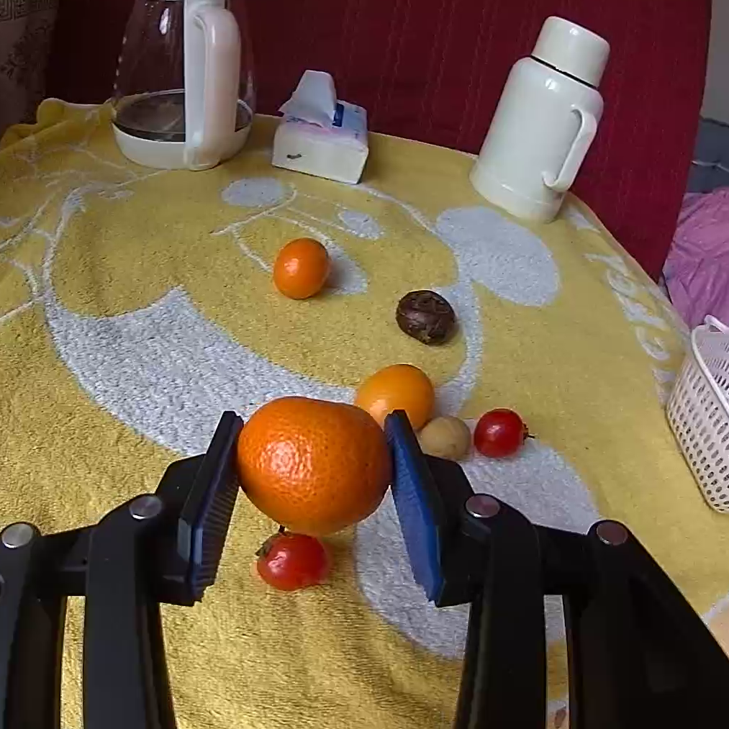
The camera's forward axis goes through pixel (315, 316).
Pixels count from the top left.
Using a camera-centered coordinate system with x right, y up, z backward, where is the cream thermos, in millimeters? (252, 204, -409)
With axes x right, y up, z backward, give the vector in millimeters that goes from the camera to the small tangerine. (-7, 27, -280)
